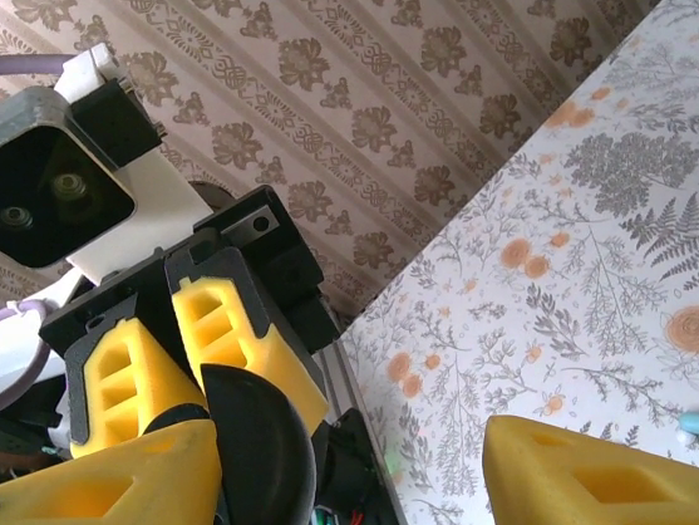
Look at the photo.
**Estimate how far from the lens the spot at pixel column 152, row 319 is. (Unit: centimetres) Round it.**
17 centimetres.

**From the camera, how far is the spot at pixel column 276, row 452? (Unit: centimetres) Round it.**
9 centimetres.

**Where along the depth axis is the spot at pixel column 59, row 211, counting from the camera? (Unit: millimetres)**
145 millimetres.

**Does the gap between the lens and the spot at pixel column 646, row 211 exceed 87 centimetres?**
Nope.

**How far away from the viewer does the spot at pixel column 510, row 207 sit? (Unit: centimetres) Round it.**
64 centimetres.

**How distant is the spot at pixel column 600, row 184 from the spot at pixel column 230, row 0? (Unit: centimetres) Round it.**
49 centimetres.

